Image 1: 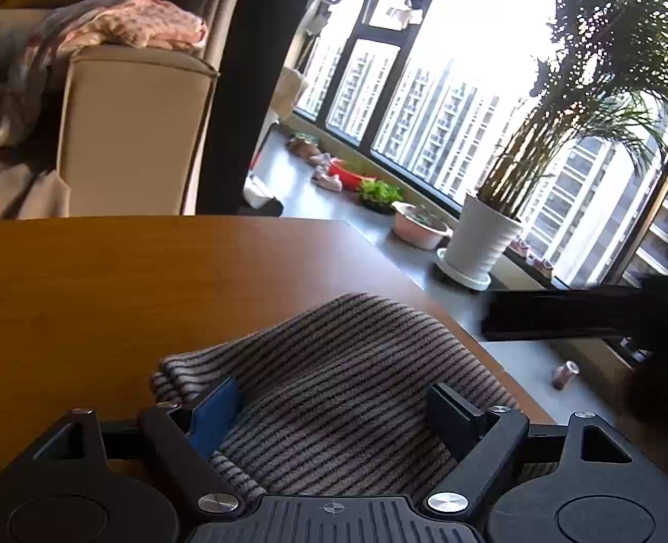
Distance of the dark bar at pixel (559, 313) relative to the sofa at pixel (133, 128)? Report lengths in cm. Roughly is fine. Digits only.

60

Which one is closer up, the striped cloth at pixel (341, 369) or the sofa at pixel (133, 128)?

striped cloth

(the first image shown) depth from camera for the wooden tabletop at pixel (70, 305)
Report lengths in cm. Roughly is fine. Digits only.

20

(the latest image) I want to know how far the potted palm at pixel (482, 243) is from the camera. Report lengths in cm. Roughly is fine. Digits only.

170

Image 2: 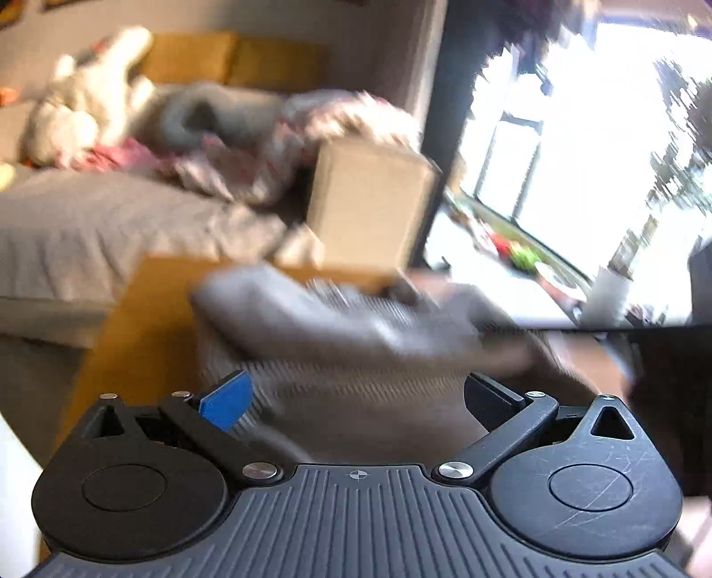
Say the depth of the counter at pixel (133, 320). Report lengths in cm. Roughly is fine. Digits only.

23

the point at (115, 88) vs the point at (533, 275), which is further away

point at (533, 275)

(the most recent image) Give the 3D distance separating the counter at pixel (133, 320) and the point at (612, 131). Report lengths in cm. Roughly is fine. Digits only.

276

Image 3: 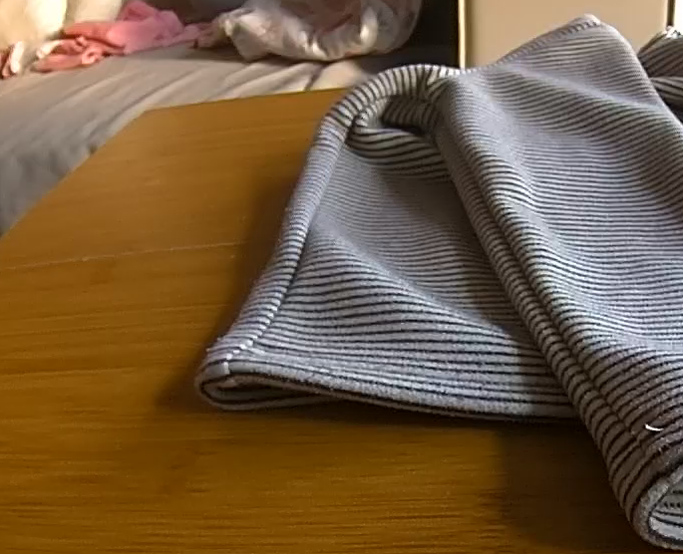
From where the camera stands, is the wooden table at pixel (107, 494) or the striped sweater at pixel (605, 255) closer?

wooden table

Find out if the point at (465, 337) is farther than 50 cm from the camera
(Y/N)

N.

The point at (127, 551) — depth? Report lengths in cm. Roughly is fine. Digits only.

17

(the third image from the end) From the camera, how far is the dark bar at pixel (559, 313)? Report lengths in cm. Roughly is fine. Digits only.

13

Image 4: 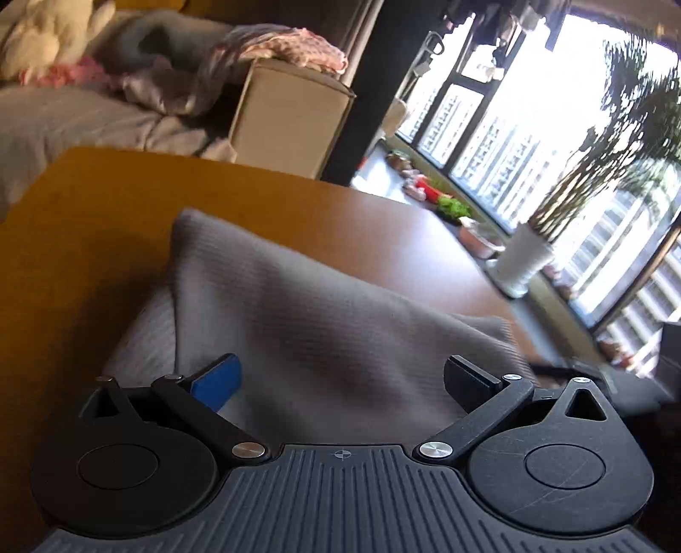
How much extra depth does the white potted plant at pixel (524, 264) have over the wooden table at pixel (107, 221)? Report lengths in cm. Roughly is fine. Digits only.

140

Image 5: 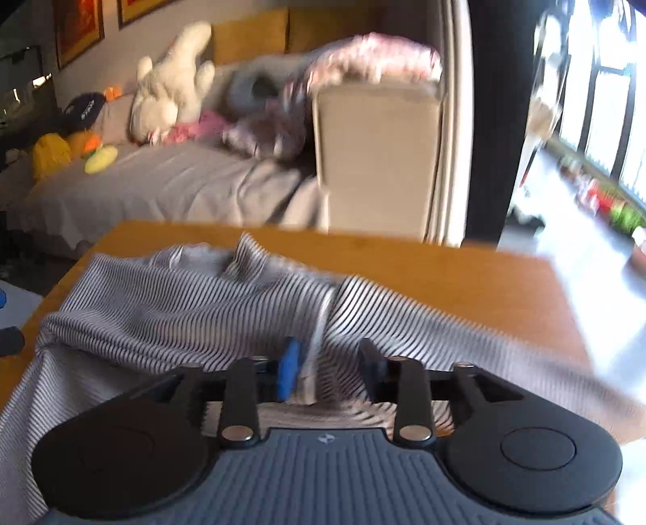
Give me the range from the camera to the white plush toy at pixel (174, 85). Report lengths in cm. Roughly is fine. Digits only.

93

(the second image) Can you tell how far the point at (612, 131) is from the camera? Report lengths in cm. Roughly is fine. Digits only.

165

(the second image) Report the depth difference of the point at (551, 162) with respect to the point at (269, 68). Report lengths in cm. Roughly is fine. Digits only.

125

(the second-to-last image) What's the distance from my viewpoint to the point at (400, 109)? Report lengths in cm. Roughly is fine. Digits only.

146

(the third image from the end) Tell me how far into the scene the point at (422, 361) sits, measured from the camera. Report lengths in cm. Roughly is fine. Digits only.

21

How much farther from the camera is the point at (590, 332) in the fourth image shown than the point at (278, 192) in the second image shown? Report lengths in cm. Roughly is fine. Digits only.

78

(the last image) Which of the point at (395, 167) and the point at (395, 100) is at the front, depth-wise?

point at (395, 100)

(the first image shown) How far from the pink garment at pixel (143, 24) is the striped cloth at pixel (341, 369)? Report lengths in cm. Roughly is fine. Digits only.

61

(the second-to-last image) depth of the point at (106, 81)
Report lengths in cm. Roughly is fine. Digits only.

63

